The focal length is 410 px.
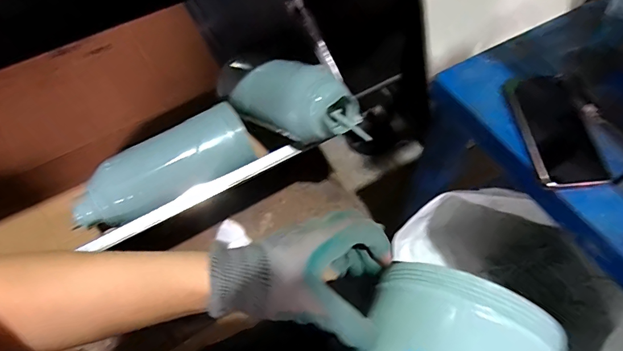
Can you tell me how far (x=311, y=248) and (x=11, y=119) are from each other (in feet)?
3.20

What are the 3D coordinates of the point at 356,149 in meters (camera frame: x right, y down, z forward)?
(0.145, -0.084, 1.307)

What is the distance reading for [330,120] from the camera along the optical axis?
750 mm

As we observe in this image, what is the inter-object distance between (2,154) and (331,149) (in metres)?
0.86

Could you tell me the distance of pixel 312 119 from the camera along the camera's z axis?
2.445 ft

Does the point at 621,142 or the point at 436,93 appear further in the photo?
the point at 436,93

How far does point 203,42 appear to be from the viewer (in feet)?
3.95

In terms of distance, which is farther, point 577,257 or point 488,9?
point 488,9

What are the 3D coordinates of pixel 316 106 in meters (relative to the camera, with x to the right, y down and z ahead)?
(0.009, -0.122, 0.722)

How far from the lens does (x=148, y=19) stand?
1.04 metres

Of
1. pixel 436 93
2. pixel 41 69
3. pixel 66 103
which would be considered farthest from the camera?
pixel 66 103

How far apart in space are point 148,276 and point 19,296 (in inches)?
3.71

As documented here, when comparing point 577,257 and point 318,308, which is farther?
point 577,257

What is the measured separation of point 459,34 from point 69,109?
1.02 metres

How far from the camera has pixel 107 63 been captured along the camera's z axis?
1.04 meters

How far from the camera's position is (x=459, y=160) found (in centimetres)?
66.0

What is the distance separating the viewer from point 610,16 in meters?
0.54

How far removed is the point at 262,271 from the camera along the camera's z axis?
0.32 m

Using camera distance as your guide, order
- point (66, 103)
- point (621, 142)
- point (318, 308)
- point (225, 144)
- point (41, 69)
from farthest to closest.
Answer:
point (66, 103)
point (41, 69)
point (225, 144)
point (621, 142)
point (318, 308)

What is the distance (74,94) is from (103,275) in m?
0.89

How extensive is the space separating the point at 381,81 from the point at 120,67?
0.72 metres

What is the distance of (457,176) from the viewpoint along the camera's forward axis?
2.238ft

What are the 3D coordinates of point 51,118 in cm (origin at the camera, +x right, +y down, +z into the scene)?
(-66.3, -14.5, 106.6)
